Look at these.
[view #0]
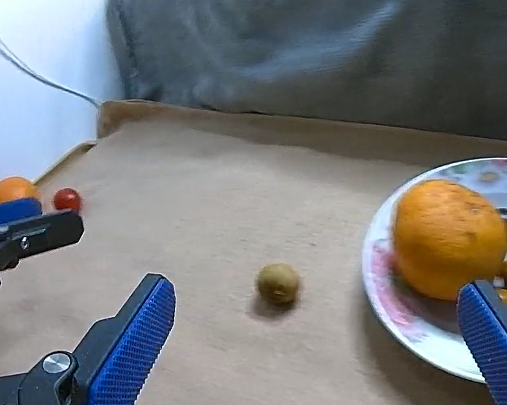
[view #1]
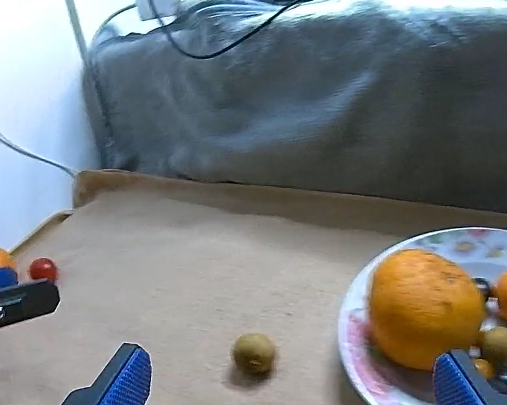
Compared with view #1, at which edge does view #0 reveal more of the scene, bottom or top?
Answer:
Bottom
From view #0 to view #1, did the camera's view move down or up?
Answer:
Up
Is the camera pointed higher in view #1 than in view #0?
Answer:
Yes
